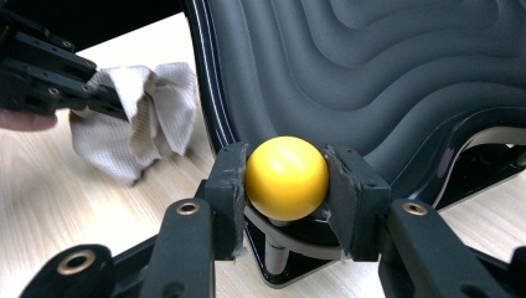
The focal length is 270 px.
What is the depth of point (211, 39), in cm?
16.5
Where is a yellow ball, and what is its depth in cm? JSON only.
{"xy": [287, 170], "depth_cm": 9.1}
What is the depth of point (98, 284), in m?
0.052
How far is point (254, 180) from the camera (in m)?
0.094
